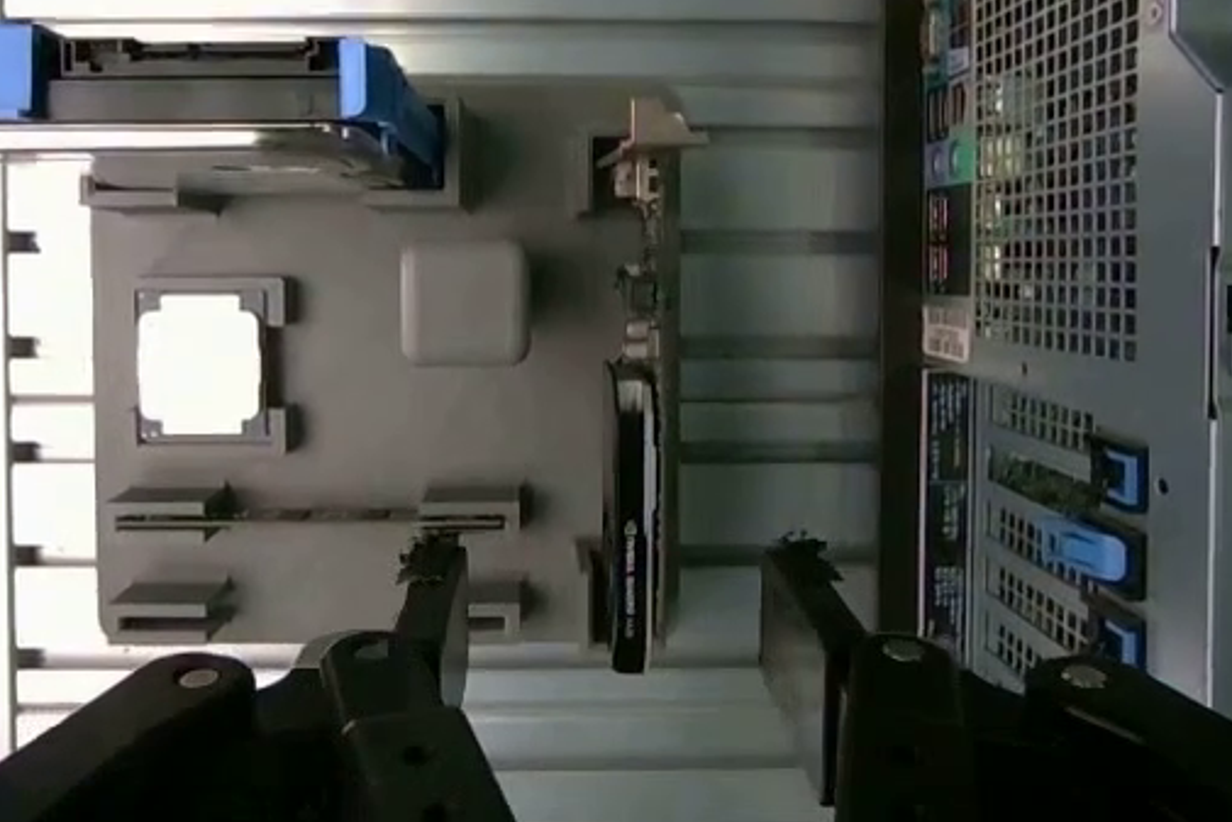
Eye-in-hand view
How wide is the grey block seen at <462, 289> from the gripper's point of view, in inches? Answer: 1.1
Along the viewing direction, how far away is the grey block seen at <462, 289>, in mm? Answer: 217
